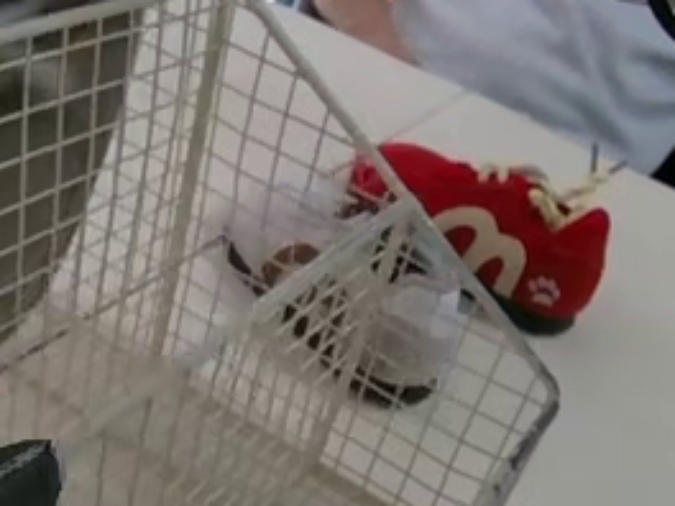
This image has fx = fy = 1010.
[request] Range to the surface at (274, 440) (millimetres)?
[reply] 371 millimetres
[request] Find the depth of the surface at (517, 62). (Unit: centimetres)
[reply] 100.2 centimetres
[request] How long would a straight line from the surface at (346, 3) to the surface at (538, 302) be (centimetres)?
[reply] 60.0 centimetres
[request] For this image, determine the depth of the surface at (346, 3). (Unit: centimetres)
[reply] 105.3 centimetres
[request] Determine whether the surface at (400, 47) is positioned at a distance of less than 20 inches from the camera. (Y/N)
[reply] N
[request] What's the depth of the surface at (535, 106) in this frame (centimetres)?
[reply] 100.7 centimetres
